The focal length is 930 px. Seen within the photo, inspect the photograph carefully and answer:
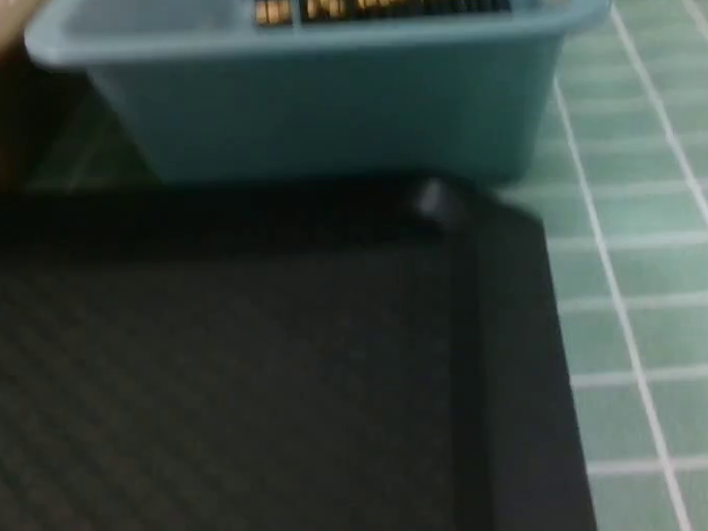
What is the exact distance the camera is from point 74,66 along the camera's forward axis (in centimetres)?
36.6

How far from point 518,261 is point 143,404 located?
138 millimetres

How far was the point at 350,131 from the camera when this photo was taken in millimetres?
396

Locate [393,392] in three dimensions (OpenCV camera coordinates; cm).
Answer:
(1.3, 4.4, 32.3)

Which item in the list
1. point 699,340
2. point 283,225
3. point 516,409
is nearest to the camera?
point 516,409

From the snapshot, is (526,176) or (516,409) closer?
(516,409)

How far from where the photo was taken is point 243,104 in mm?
386

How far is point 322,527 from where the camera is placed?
0.925 ft

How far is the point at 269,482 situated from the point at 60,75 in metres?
0.267

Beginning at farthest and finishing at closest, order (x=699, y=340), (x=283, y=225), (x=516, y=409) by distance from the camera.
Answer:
(x=283, y=225) > (x=699, y=340) > (x=516, y=409)

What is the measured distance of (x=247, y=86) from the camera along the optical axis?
1.236 ft

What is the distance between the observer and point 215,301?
374 millimetres

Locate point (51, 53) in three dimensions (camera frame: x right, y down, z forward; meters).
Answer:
(-0.110, -0.079, 0.365)

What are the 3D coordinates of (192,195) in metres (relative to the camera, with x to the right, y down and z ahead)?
(-0.069, -0.030, 0.418)

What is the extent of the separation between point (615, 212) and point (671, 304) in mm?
63

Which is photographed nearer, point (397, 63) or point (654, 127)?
point (397, 63)

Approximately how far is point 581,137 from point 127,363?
9.17 inches

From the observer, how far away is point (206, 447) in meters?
0.314

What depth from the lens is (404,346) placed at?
0.339 meters

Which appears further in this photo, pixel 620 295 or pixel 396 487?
pixel 620 295

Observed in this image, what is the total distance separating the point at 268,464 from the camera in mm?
304

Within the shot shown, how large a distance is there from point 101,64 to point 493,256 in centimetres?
16.2

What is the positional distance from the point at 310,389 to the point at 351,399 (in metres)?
0.016
